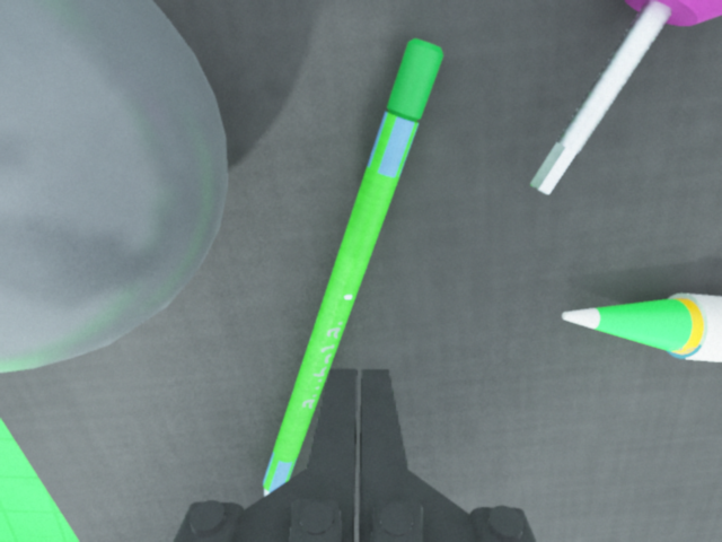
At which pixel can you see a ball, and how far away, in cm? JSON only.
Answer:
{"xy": [99, 173], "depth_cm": 5.1}

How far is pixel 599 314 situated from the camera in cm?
11.4

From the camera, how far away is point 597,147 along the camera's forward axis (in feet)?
0.345

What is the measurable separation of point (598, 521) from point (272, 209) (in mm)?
164

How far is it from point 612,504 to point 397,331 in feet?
0.363

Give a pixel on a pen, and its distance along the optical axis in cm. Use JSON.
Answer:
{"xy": [357, 247], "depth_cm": 10.7}

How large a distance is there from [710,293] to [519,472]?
82mm

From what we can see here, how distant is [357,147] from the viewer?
0.104 meters

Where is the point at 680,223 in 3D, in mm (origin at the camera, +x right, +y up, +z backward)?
(82, 12, -114)

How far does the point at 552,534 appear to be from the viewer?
0.169 meters

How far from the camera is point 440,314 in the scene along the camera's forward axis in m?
0.125

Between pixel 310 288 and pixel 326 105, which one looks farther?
pixel 310 288

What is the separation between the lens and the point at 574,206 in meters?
0.112

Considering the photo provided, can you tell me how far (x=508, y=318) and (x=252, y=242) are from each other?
2.88 inches

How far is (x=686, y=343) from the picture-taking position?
4.42 inches

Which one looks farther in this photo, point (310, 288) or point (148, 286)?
point (310, 288)

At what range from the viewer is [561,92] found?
10.0cm

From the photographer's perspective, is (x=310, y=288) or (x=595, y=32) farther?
(x=310, y=288)

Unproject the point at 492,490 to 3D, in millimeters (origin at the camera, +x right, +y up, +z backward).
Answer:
(46, -77, -158)
